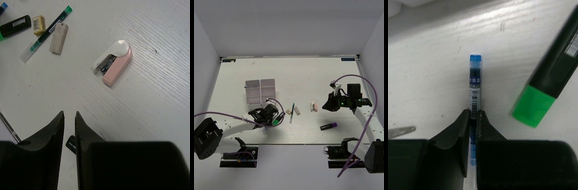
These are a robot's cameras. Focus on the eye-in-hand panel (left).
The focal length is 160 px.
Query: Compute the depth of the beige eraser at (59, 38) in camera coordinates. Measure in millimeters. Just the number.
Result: 282
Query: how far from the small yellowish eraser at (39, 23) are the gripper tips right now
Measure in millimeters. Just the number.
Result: 226
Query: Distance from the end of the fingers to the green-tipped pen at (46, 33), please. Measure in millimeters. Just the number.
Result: 211
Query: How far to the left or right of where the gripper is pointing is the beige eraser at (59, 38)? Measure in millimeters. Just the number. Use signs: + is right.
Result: -26
